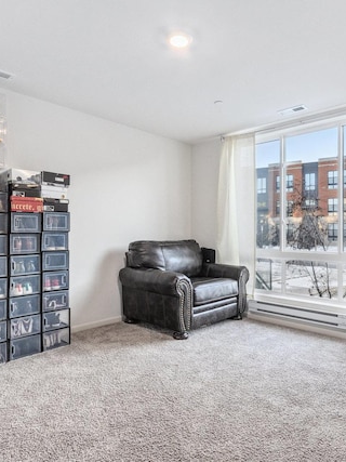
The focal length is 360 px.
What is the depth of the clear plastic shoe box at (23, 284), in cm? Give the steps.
Edges: (9, 287), (40, 284)
Actual size ≈ 27.9 cm
Size in the image = √((40 - 9)² + (287 - 284)²) = 31 px
Distance from the camera = focal length × actual size / size in the image = 360 × 27.9 / 31 = 324.0 cm
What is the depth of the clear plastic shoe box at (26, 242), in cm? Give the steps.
Edges: (9, 244), (40, 244)
Actual size ≈ 27.7 cm
Size in the image = 40 - 9 = 31 px
Distance from the camera = focal length × actual size / size in the image = 360 × 27.7 / 31 = 321.7 cm
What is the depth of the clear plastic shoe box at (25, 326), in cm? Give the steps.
Edges: (9, 330), (41, 323)
Actual size ≈ 28.5 cm
Size in the image = √((41 - 9)² + (330 - 323)²) = 33 px
Distance from the camera = focal length × actual size / size in the image = 360 × 28.5 / 33 = 310.9 cm
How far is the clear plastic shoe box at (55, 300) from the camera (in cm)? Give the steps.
Edges: (42, 300), (69, 300)
Actual size ≈ 25.8 cm
Size in the image = 69 - 42 = 27 px
Distance from the camera = focal length × actual size / size in the image = 360 × 25.8 / 27 = 344.0 cm
